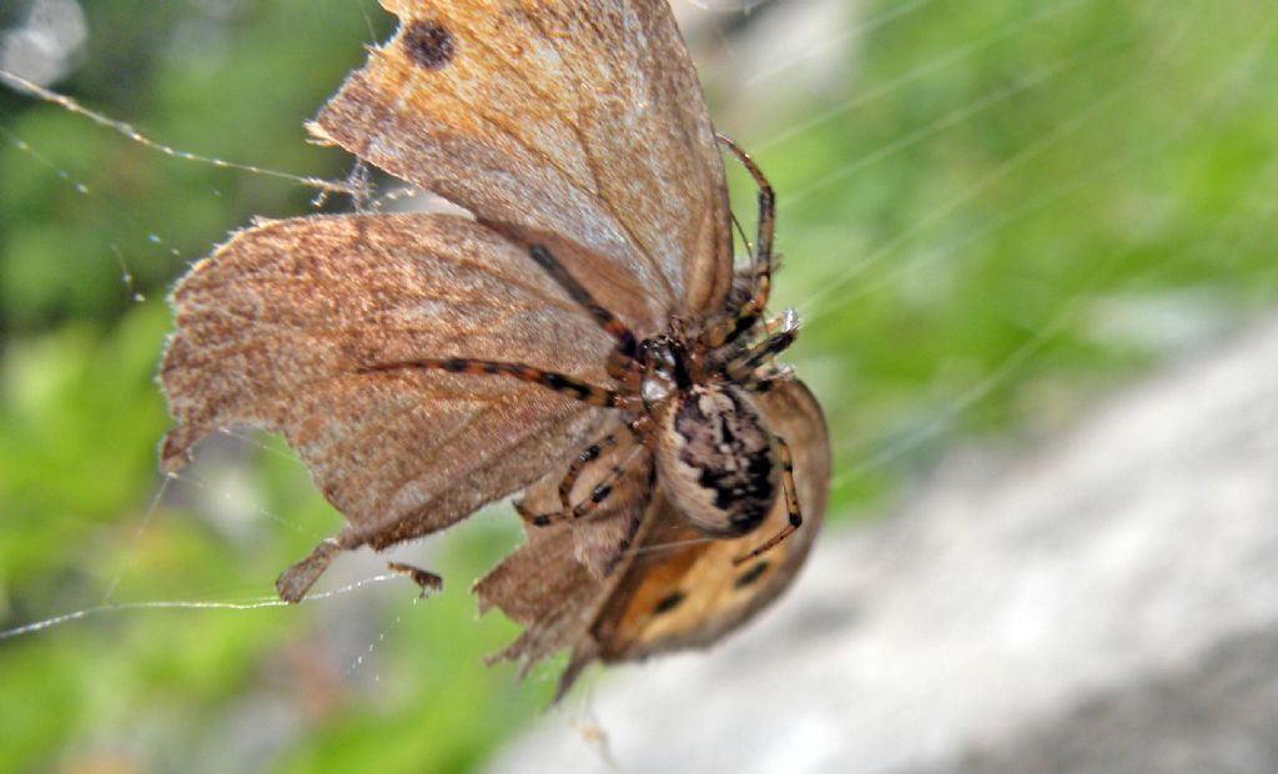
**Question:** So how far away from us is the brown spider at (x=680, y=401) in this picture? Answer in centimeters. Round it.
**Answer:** 7 centimeters

